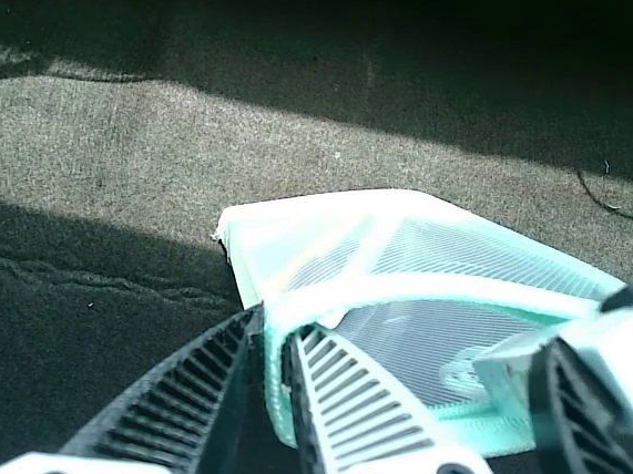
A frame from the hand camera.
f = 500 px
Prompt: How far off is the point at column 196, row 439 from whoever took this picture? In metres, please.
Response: 0.094 metres.

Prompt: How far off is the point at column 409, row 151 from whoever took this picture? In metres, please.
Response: 0.248 metres.

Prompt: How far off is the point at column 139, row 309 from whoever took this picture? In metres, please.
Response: 0.244 metres.

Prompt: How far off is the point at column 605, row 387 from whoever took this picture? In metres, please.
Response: 0.126 metres.

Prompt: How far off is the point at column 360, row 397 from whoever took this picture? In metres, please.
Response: 0.105 metres.

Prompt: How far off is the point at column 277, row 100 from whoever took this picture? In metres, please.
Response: 0.246 metres.

